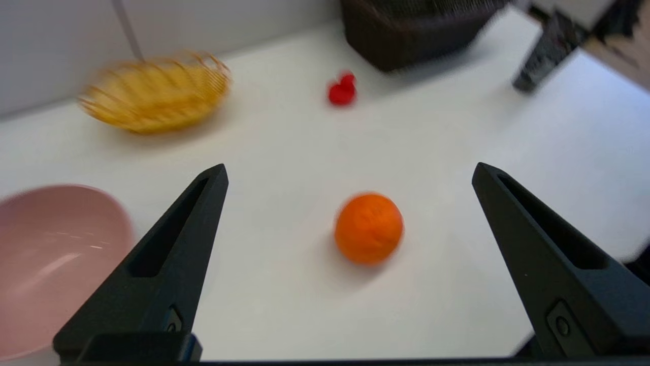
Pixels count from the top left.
I want to know how far point 97,265 is from the camera. Report lengths in inches. Round it. roughly 13 inches
please estimate depth for point 419,329
Report lengths in inches. Round it. roughly 14 inches
Check: point 527,160 nearer than 8 inches to camera? nope
What's the z-distance of point 571,151 from the camera, in inches? Round it. roughly 21 inches
From where the camera sits, does point 540,147 lie nearer than point 130,226? nope
What's the camera's distance to point 493,75, in inches? Round it. roughly 24 inches
